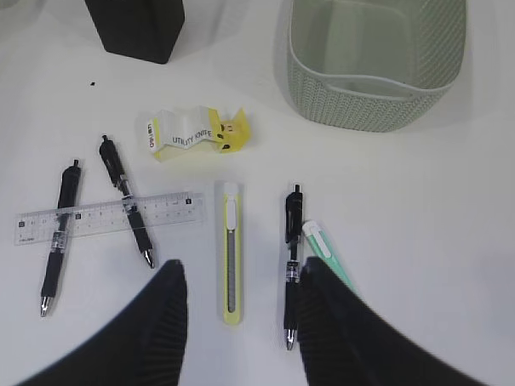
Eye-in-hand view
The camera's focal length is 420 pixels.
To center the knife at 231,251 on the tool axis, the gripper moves 0.4 centimeters left and 13.5 centimeters down.
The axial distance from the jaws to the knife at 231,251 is 21.3 centimeters.
